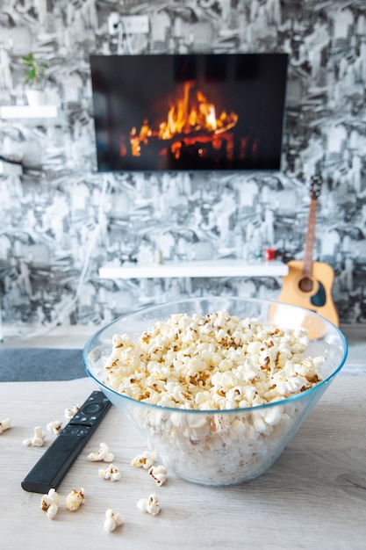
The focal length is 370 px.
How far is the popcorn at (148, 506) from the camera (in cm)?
44.5
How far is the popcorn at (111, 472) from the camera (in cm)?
49.7
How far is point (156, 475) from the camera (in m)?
0.49
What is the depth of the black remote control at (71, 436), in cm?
54.1
